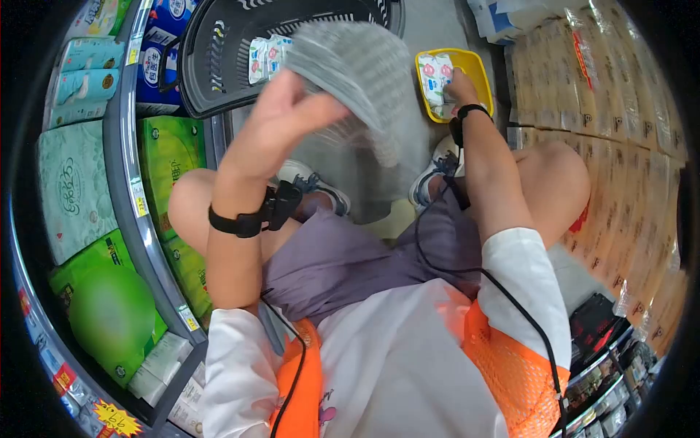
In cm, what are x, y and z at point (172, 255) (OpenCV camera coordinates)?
(-53.3, 11.0, 49.6)

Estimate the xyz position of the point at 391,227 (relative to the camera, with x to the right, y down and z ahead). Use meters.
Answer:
(0.108, 0.026, 0.623)

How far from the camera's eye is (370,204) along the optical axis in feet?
2.455

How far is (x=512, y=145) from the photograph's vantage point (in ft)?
1.739

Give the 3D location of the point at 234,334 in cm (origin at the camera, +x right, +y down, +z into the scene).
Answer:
(-15.6, 15.3, 23.8)

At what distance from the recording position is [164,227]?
46.9cm

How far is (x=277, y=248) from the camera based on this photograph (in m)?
0.371

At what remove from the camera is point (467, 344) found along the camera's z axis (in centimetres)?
21.1

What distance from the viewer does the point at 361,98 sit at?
0.120 meters

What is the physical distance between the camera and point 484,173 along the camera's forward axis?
0.917 feet

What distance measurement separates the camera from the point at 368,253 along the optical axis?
17.79 inches

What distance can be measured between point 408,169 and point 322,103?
0.634m

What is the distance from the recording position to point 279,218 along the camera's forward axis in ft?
0.918

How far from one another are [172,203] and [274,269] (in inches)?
8.44

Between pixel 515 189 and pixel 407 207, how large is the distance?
1.510ft
